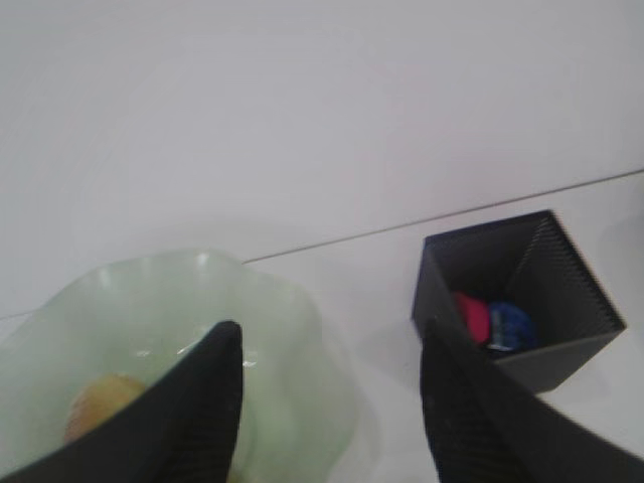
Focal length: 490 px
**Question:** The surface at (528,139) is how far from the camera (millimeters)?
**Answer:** about 427 millimeters

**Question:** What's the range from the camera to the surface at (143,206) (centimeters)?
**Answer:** about 41.9 centimeters

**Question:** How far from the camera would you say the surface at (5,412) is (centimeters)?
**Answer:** about 29.0 centimeters

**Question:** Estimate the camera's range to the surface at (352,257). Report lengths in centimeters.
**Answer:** about 37.4 centimeters

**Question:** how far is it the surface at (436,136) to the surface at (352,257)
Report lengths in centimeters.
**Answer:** about 14.2 centimeters

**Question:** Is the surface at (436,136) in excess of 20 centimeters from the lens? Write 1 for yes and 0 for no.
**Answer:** 1

